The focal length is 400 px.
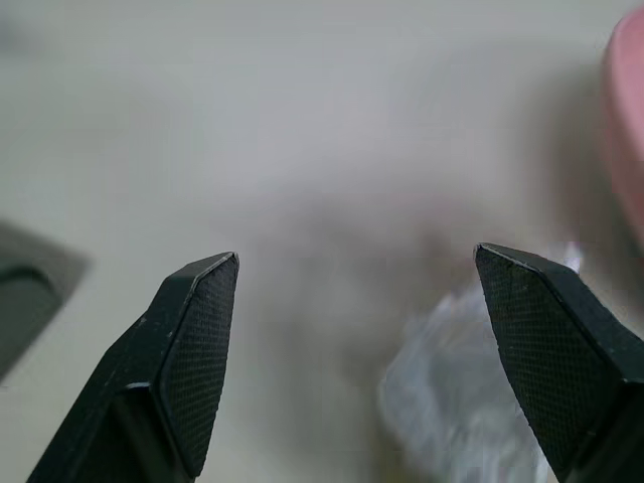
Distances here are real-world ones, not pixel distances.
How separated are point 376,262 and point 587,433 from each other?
0.352ft

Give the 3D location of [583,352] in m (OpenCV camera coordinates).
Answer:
(0.042, 0.018, 0.062)

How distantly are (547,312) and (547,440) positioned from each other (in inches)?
0.91

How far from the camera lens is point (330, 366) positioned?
13.9cm

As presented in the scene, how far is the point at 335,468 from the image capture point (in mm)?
120

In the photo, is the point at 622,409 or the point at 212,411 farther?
the point at 212,411

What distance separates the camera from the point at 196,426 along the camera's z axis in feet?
0.225

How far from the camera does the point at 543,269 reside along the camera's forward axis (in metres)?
0.076

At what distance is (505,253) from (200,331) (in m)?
0.069

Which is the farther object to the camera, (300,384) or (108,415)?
(300,384)

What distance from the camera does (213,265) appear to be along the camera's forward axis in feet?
0.282

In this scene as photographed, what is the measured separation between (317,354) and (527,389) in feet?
0.255

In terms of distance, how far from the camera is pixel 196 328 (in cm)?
7.1

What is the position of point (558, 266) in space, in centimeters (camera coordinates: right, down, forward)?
(4.7, 0.5, 7.6)

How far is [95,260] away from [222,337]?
0.116 metres

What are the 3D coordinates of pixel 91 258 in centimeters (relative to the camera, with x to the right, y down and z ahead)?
(-10.0, 0.7, 17.3)

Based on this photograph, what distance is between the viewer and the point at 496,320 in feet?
0.302

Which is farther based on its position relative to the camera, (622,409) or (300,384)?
(300,384)

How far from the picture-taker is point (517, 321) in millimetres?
81

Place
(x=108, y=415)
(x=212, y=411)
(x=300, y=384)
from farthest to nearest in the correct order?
(x=300, y=384) > (x=212, y=411) > (x=108, y=415)

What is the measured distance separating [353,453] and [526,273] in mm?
80

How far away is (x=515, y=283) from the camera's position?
8.2 centimetres

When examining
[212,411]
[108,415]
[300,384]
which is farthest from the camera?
[300,384]
